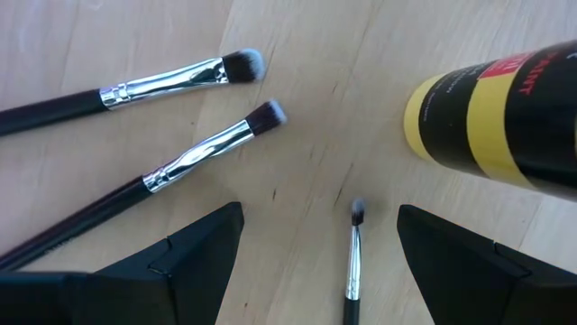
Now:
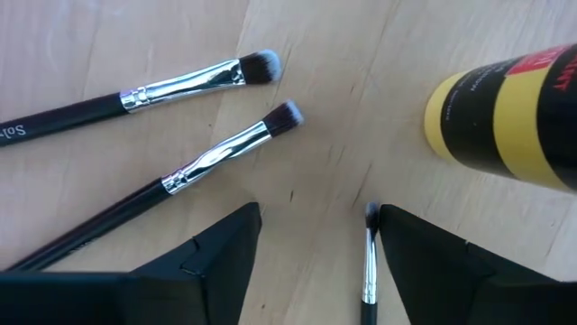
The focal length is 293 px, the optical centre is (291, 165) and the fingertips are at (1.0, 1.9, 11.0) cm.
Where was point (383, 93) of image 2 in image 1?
[365, 93]
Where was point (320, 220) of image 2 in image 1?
[303, 217]
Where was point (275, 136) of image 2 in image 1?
[258, 135]
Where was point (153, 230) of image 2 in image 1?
[134, 229]
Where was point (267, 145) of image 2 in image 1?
[250, 144]
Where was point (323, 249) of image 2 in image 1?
[306, 246]
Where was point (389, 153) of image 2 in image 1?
[370, 153]
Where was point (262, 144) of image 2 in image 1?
[245, 143]
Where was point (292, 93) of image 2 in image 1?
[275, 92]
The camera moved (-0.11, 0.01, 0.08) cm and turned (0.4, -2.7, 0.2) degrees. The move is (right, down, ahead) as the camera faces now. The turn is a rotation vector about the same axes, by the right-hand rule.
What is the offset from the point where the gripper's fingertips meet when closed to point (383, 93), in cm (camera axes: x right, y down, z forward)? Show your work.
In image 1: (365, 93)
Lens distortion: small
Without the rotation = (365, 93) rotated by (-0.4, 2.7, -0.2) degrees = (379, 94)
Parallax in x = 379 − 383 = -4 px, too small to triangulate
Depth ≈ 9.1 cm
Right of the camera = (x − centre x) × depth ÷ focal length = (383 − 291) × 9.1 ÷ 293 = 2.9 cm
Down from the camera = (y − centre y) × depth ÷ focal length = (93 − 165) × 9.1 ÷ 293 = -2.2 cm
From the fingertips = (right, down, depth) − fingertips = (2.9, -2.2, 9.1) − (1.0, 1.9, 11.0) = (1.9, -4.1, -1.9) cm
Between the fingers? no
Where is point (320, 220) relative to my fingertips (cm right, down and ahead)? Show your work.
In image 1: (303, 217)
Lens distortion: small
Without the rotation = (303, 217) rotated by (-0.4, 2.7, -0.2) degrees = (317, 219)
Parallax in x = 317 − 320 = -3 px, too small to triangulate
Depth ≈ 9.8 cm
Right of the camera = (x − centre x) × depth ÷ focal length = (320 − 291) × 9.8 ÷ 293 = 1.0 cm
Down from the camera = (y − centre y) × depth ÷ focal length = (220 − 165) × 9.8 ÷ 293 = 1.8 cm
From the fingertips = (right, down, depth) − fingertips = (1.0, 1.8, 9.8) − (1.0, 1.9, 11.0) = (0.0, -0.1, -1.2) cm
Between the fingers? yes
